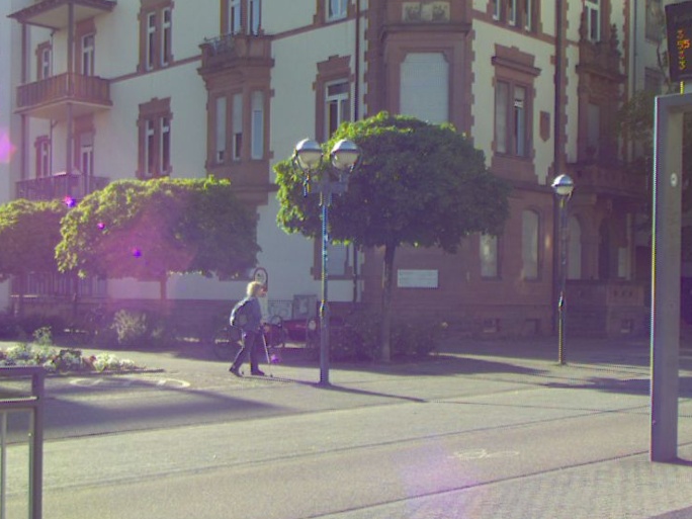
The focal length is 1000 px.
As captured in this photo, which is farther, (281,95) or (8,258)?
(281,95)

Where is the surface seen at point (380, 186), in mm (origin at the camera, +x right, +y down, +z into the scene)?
(643, -1395, 20344)

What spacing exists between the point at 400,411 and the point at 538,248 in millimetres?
22508

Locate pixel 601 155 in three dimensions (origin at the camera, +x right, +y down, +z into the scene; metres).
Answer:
(8.17, -3.26, 34.45)

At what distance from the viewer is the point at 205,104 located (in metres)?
36.1

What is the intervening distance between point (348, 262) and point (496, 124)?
19.9 ft

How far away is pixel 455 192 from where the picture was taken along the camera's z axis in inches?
800

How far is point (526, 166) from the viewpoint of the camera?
109 ft

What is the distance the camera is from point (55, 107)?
1593 inches

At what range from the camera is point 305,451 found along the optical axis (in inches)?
340

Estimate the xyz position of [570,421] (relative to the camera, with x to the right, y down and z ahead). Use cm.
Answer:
(234, 166, 1107)

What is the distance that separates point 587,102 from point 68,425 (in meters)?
27.8

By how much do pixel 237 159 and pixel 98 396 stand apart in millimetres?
21186

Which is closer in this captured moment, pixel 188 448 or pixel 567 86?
pixel 188 448

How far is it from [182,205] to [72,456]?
17706mm

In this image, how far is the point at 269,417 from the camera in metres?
12.0

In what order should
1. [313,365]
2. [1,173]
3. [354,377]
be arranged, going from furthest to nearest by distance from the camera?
[1,173] > [313,365] > [354,377]

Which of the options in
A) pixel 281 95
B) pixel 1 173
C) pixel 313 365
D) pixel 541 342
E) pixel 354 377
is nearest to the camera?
pixel 354 377

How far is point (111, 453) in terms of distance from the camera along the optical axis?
28.5 feet

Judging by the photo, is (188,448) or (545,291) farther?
(545,291)

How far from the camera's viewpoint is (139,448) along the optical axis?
905 centimetres

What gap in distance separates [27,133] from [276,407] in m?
36.9

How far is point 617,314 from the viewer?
33.3 m
